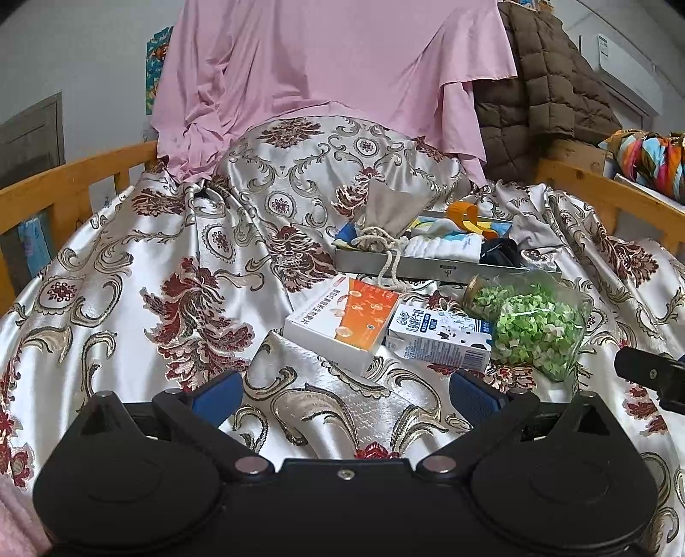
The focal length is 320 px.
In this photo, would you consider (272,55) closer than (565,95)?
No

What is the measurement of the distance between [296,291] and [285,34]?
101.2 cm

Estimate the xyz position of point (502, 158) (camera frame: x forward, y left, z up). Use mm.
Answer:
(790, -452, 398)

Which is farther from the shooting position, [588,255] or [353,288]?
[588,255]

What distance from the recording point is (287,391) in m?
0.200

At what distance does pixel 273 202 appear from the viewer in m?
0.585

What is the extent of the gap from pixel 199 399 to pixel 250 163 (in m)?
0.656

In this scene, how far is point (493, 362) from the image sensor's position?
0.311 meters

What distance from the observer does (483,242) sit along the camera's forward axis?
44.4 cm

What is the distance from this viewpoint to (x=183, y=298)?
0.254m

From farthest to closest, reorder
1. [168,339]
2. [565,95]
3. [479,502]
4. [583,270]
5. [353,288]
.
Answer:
1. [565,95]
2. [583,270]
3. [353,288]
4. [168,339]
5. [479,502]

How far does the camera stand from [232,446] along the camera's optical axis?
66mm

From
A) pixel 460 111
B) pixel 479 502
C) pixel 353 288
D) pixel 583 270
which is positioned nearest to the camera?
pixel 479 502

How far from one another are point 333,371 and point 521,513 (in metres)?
0.179

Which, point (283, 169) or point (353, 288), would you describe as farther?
point (283, 169)

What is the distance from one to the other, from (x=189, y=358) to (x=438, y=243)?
0.360 metres

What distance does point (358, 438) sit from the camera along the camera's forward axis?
0.175m

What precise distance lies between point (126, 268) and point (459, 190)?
740mm

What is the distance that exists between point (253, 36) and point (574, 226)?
1.132 meters

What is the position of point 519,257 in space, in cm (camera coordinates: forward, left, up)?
(41.8, -25.1, 5.6)

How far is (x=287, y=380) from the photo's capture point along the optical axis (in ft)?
0.703

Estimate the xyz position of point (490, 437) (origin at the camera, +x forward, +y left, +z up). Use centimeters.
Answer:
(6.6, -3.4, -3.4)

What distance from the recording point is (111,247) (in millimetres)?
291
